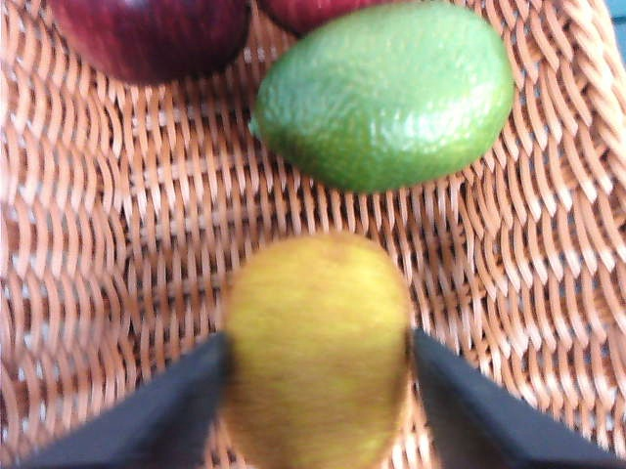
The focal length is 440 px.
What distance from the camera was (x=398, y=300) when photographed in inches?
4.84

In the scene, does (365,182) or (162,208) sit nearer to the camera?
(365,182)

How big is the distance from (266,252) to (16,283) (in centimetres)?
6.8

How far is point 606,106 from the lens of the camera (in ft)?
0.421

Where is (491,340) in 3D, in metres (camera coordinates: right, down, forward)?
(0.064, 0.039, 0.166)

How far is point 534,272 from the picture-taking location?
0.150 m

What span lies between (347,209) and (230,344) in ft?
0.248

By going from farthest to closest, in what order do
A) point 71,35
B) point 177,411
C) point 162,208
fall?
point 162,208
point 71,35
point 177,411

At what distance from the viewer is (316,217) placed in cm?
17.3

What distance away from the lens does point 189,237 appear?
6.57 inches

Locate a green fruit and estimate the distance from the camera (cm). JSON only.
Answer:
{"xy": [386, 93], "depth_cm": 12.7}

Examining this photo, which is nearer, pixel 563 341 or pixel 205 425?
pixel 205 425

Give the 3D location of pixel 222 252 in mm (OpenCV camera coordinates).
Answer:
(-36, 7, 165)

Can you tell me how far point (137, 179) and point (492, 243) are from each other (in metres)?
0.134

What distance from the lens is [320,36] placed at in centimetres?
13.5

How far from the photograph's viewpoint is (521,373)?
0.158 meters

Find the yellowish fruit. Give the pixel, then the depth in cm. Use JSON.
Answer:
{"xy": [318, 342], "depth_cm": 11.6}

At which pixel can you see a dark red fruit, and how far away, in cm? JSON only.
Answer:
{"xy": [148, 33], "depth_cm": 13.3}

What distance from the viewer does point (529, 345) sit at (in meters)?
0.154

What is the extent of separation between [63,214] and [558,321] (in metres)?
0.161
